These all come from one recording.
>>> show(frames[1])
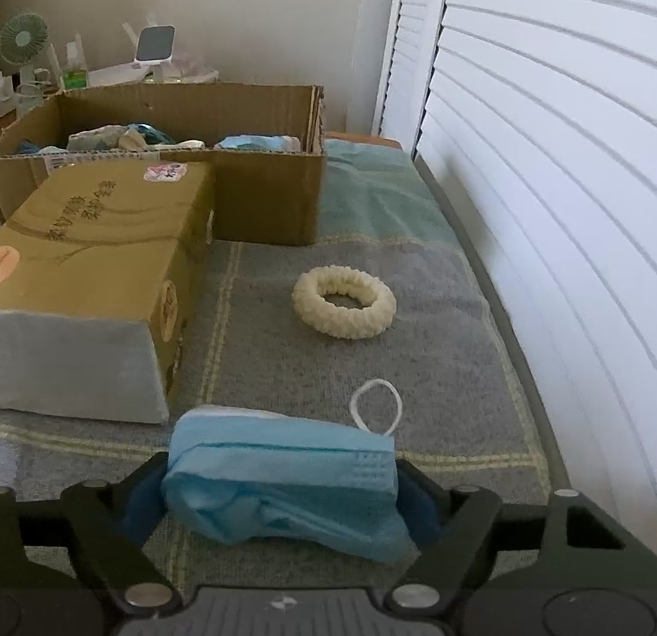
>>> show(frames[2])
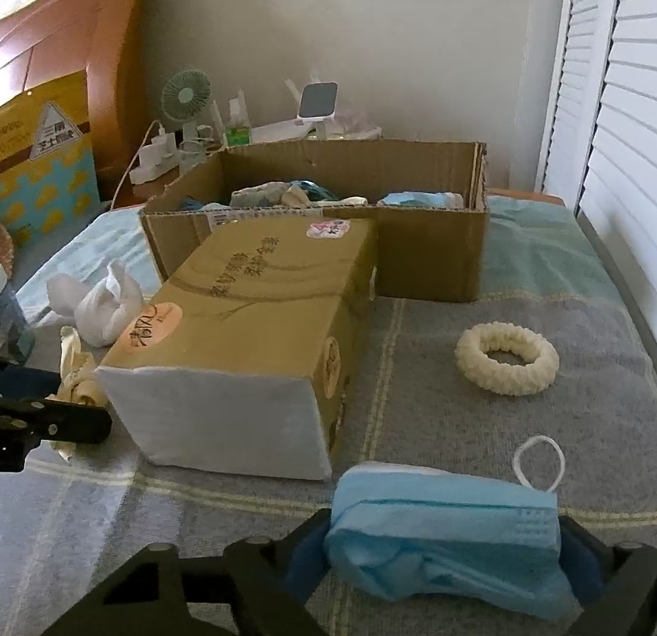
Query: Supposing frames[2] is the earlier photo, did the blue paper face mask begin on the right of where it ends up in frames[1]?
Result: yes
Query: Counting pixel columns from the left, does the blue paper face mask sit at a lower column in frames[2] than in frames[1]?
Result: no
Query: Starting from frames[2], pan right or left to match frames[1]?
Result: right
